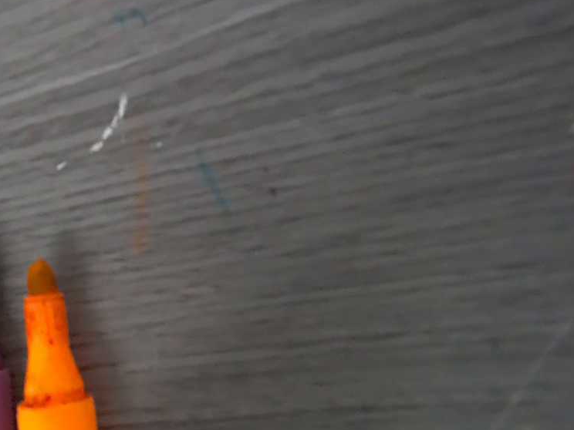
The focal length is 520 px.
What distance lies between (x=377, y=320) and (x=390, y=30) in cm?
4.6

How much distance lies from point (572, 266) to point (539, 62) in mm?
30

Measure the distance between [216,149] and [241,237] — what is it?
0.016 meters

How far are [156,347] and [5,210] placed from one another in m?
0.042

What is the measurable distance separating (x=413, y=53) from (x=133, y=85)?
0.048 metres

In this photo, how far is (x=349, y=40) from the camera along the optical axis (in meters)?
0.104

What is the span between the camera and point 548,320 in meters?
0.102

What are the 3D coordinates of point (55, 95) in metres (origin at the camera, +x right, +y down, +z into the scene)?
(-0.046, -0.024, 0.102)

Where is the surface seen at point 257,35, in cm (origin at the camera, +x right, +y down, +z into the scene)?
(-0.6, -3.0, 10.4)

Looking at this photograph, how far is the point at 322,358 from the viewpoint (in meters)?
0.100

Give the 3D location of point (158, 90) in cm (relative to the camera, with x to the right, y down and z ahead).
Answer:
(-2.5, -2.3, 10.3)

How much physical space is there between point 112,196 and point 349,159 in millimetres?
43

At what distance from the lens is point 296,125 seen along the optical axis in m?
0.103

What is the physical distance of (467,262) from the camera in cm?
10.2

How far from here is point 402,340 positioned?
10.0 cm

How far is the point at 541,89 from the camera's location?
105 millimetres

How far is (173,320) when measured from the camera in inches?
3.90

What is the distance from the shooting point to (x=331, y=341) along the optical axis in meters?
0.100
